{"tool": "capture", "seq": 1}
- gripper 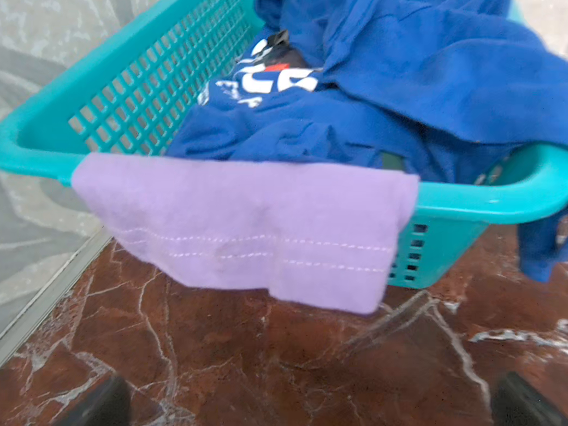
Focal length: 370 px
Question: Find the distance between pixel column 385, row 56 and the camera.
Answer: The image puts pixel column 385, row 56 at a depth of 19.9 centimeters.

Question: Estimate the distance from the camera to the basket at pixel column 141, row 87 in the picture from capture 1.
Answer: Relative to the camera, the basket at pixel column 141, row 87 in the picture from capture 1 sits at a depth of 26.7 centimeters.

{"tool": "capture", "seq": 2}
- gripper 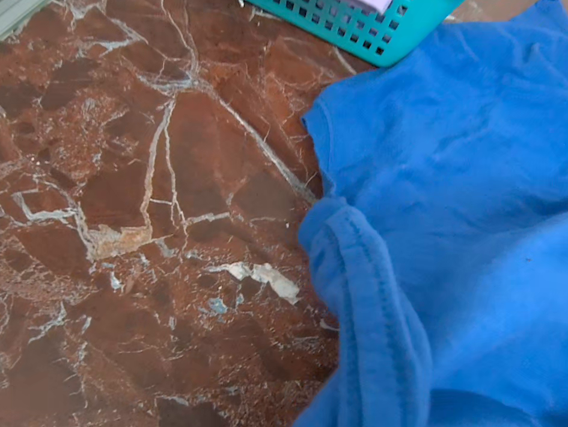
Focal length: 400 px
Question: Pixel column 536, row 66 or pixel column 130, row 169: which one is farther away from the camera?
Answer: Comparing pixel column 130, row 169 and pixel column 536, row 66, the more distant object is pixel column 536, row 66.

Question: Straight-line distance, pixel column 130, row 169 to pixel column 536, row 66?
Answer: A string stretched from pixel column 130, row 169 to pixel column 536, row 66 would measure 33.6 centimeters.

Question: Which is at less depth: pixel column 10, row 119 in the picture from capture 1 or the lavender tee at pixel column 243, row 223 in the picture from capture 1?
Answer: Depth-wise, of pixel column 10, row 119 in the picture from capture 1 and the lavender tee at pixel column 243, row 223 in the picture from capture 1, the nearer is the lavender tee at pixel column 243, row 223 in the picture from capture 1.

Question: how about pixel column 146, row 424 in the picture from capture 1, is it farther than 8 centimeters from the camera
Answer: yes

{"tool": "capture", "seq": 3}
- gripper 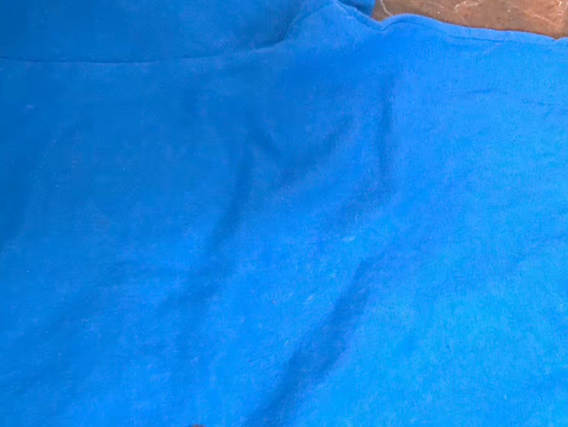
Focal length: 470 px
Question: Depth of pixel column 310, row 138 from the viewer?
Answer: The camera depth at pixel column 310, row 138 is 22.8 centimeters.

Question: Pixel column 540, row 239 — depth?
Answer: The z-distance from the camera to pixel column 540, row 239 is 22.9 centimeters.

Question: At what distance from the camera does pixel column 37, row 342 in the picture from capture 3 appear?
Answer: Judging by eye, pixel column 37, row 342 in the picture from capture 3 is 20.5 centimeters from the camera.

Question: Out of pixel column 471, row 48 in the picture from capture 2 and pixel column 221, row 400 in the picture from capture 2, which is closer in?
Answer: Between pixel column 221, row 400 in the picture from capture 2 and pixel column 471, row 48 in the picture from capture 2, the nearer to the camera turns out to be pixel column 221, row 400 in the picture from capture 2.

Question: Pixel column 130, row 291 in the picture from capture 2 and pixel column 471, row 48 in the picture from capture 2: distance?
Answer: From pixel column 130, row 291 in the picture from capture 2 to pixel column 471, row 48 in the picture from capture 2 it is 31.9 centimeters.

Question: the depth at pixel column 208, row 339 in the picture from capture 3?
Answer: Pixel column 208, row 339 in the picture from capture 3 sits 21.2 centimeters from the camera.

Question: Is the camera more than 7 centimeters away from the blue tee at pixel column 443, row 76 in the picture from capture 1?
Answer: yes

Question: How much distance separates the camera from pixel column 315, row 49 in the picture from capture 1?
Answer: The distance between the camera and pixel column 315, row 49 in the picture from capture 1 comes out to 24.0 centimeters.

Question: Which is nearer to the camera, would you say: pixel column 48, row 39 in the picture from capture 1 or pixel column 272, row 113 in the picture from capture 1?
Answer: Comparing pixel column 48, row 39 in the picture from capture 1 and pixel column 272, row 113 in the picture from capture 1, the smaller distance from the camera belongs to pixel column 272, row 113 in the picture from capture 1.

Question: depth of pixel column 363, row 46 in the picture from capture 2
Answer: The camera depth at pixel column 363, row 46 in the picture from capture 2 is 31.8 centimeters.

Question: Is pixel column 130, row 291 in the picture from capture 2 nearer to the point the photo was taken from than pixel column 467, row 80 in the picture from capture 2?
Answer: yes

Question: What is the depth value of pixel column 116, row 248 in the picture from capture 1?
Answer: The distance between the lens and pixel column 116, row 248 in the picture from capture 1 is 27.8 centimeters.

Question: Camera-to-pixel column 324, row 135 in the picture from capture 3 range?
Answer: Seen from the camera, pixel column 324, row 135 in the picture from capture 3 lies at a depth of 22.9 centimeters.

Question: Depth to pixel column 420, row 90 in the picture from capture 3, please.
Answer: The camera is separated from pixel column 420, row 90 in the picture from capture 3 by 23.7 centimeters.

